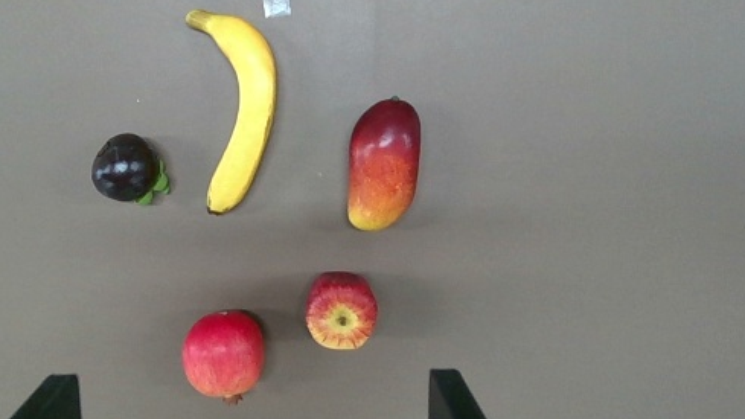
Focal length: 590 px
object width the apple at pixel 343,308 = 6.2 cm
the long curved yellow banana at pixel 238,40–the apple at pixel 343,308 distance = 25.7 cm
